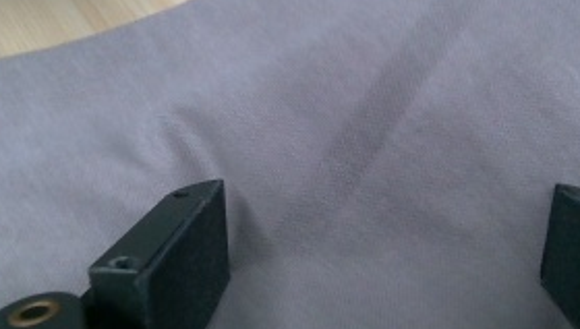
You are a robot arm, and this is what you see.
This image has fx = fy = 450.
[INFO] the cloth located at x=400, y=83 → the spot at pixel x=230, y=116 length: 53 mm
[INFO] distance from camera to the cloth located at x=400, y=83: 138 mm
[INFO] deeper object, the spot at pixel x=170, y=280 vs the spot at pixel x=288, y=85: the spot at pixel x=288, y=85
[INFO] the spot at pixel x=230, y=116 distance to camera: 137 mm
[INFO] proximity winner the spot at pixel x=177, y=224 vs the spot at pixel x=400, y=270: the spot at pixel x=177, y=224
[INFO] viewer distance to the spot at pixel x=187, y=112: 138 mm
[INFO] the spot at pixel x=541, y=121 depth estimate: 127 mm
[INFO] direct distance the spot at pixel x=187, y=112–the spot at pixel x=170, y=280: 77 mm
